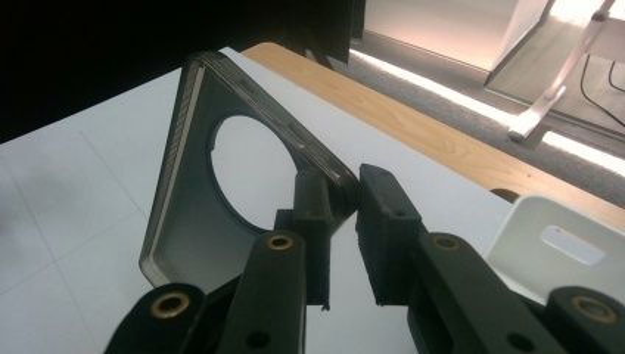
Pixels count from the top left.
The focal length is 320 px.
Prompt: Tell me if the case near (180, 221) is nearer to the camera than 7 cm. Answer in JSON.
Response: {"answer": false}

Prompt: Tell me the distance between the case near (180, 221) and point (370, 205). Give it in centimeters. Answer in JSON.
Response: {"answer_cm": 12.0}

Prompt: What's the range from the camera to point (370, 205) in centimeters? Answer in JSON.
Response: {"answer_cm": 8.9}

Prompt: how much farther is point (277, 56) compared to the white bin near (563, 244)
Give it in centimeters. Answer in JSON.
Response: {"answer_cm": 39.3}

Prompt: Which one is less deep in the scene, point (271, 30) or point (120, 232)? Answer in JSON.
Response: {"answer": "point (120, 232)"}

